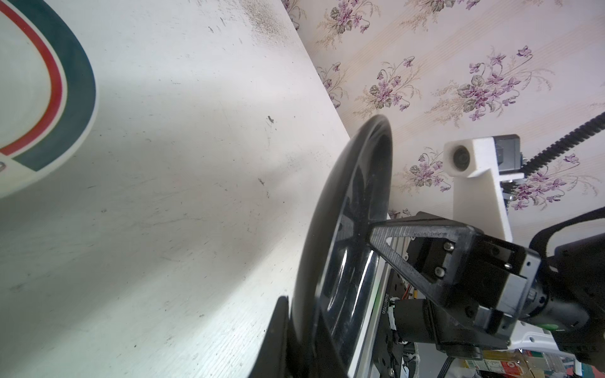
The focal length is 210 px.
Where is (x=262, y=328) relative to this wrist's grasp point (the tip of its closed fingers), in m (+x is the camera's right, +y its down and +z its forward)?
(-0.035, 0.081, 0.117)

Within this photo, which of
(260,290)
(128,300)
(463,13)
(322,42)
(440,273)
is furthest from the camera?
(322,42)

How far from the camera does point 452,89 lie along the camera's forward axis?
19.52 inches

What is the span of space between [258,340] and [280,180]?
17.9 centimetres

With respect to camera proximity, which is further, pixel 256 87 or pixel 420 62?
pixel 420 62

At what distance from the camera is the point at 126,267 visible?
0.494 feet

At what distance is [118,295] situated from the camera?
143mm

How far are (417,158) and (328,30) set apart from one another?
407 mm

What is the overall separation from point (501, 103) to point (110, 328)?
703 mm

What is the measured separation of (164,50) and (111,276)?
0.727ft

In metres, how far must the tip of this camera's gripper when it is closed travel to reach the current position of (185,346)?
0.126

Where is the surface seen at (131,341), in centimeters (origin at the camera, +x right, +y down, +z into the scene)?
(-11.1, 9.7, 14.1)

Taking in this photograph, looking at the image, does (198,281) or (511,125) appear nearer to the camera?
(198,281)

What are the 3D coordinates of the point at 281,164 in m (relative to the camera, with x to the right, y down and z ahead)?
(-0.026, -0.030, 0.318)

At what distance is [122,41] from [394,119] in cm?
56.9

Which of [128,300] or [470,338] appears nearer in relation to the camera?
[128,300]

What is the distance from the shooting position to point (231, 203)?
23.4cm

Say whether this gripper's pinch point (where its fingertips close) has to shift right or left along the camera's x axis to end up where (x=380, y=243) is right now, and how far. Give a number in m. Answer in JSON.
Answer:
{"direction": "right", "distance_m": 0.065}

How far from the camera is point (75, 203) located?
0.469ft

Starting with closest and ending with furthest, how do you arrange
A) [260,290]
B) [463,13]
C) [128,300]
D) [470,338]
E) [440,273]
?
1. [128,300]
2. [440,273]
3. [260,290]
4. [470,338]
5. [463,13]

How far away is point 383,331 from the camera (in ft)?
1.154

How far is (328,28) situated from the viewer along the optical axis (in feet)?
1.880

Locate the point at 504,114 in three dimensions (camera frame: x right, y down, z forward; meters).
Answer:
(0.456, -0.148, 0.469)

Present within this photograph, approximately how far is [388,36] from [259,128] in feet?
1.426

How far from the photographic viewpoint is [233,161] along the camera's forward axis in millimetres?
256

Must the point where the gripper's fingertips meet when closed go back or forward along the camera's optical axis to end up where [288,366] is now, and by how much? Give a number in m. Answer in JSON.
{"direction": "back", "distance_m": 0.026}

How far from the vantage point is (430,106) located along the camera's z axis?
52.7 centimetres
